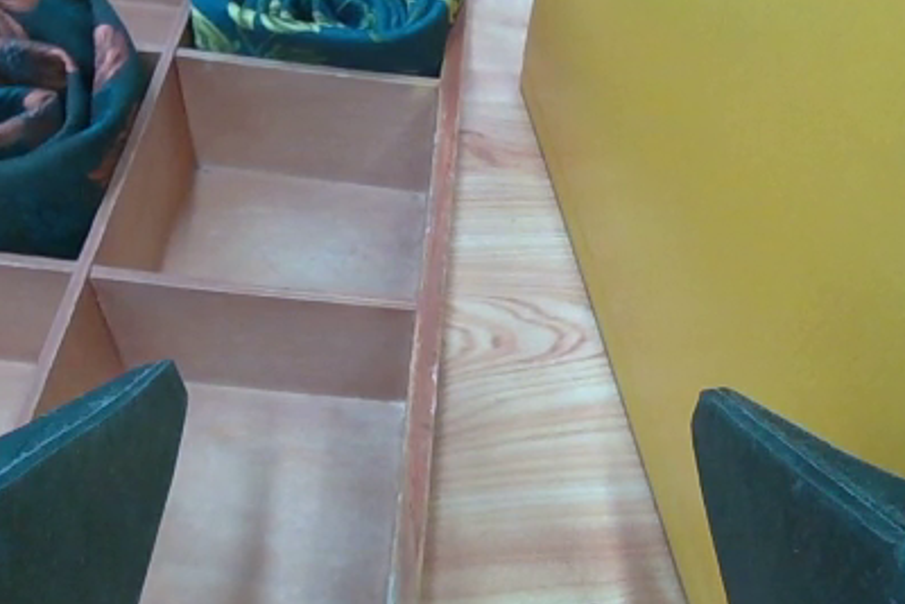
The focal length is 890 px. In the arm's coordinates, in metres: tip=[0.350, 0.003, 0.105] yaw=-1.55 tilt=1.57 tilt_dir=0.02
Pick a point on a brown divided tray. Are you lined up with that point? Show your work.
Brown divided tray: at (270, 243)
Going straight down, the gripper lands at: (424, 514)
Error right in the picture ≈ -0.052 m
Error up in the picture ≈ 0.110 m
Picture right, in the arm's axes = (cos(yaw), sin(yaw)) = (cos(-1.55), sin(-1.55)) = (0.021, -1.000)
Picture up, in the arm's axes = (-sin(yaw), cos(yaw)) = (1.000, 0.021)
Move = error right × picture right + error up × picture up = -0.052 × (0.021, -1.000) + 0.110 × (1.000, 0.021) = (0.109, 0.054) m
New position = tip + move = (0.350, 0.003) + (0.109, 0.054) = (0.459, 0.057) m
Length of the move = √(0.109² + 0.054²) = 0.122 m
Lined up (within 0.02 m)? 0.122 ≥ 0.02, so no
